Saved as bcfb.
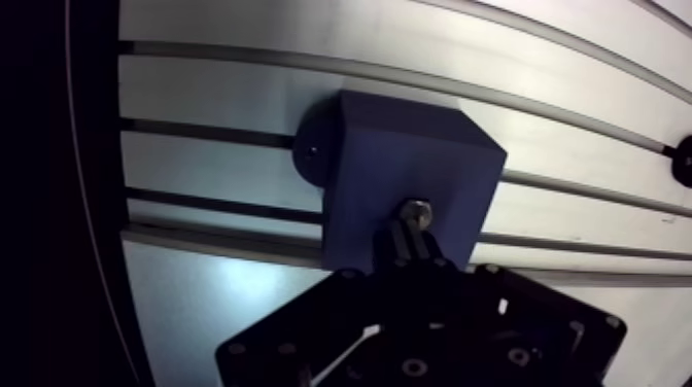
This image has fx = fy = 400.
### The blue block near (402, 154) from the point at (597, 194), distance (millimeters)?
206

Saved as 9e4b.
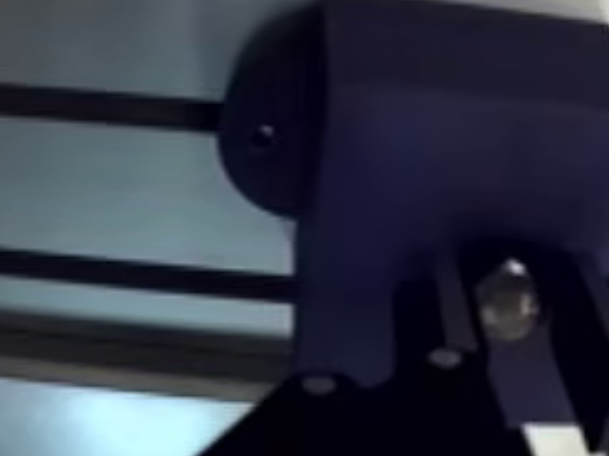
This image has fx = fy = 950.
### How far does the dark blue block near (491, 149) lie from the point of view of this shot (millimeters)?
170

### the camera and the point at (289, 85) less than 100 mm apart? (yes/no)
No.

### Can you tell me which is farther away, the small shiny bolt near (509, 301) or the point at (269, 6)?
point at (269, 6)

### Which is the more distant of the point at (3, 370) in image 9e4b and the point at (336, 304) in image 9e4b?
point at (3, 370) in image 9e4b

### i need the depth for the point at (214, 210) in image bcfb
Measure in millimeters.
258

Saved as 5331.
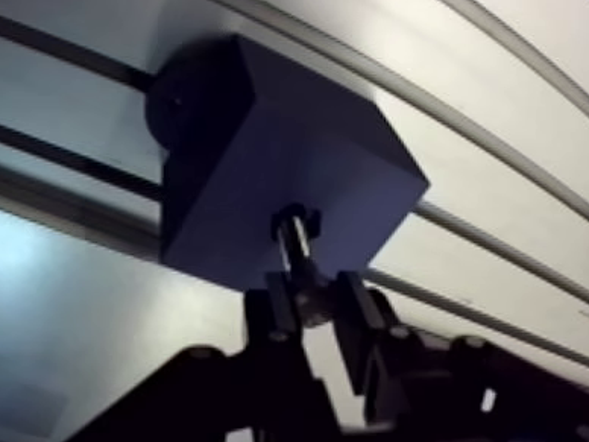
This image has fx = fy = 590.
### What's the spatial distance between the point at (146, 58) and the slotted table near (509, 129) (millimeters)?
184

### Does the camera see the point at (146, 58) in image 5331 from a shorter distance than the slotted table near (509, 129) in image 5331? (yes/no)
Yes.

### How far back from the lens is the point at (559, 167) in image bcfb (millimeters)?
244

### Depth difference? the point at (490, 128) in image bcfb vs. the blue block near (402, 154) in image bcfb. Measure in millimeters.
66

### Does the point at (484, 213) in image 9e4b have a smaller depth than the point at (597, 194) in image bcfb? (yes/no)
Yes.

